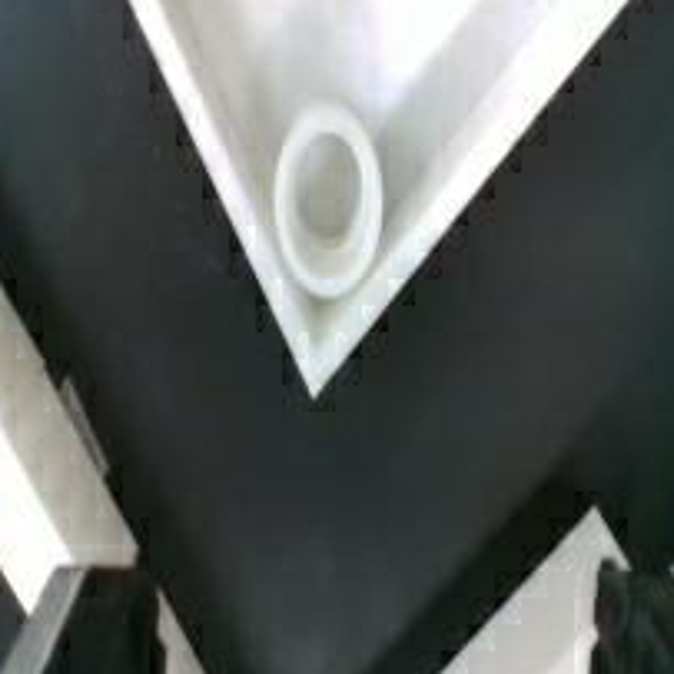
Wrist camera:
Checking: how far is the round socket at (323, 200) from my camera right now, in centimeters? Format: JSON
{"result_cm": 18.3}
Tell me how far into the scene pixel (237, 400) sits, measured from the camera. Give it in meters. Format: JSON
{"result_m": 0.197}
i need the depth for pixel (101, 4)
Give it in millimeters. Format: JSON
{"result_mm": 172}
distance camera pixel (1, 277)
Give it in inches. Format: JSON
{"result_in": 7.4}
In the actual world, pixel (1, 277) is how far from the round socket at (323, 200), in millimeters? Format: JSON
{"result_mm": 115}
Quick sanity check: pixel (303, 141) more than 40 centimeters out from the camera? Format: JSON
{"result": false}
